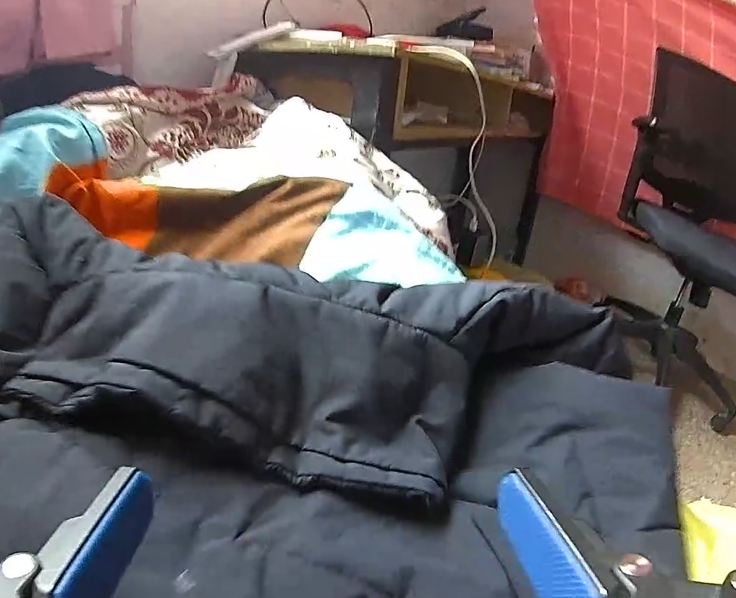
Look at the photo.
Question: What margin of depth does point (515, 218) have over the desk at pixel (405, 84)?
Answer: 97.4 cm.

Question: Which has the larger distance to the camera, point (484, 89) or point (17, 408)?
Answer: Point (484, 89).

Question: Say the depth of point (119, 32).
Answer: 54.6 cm.

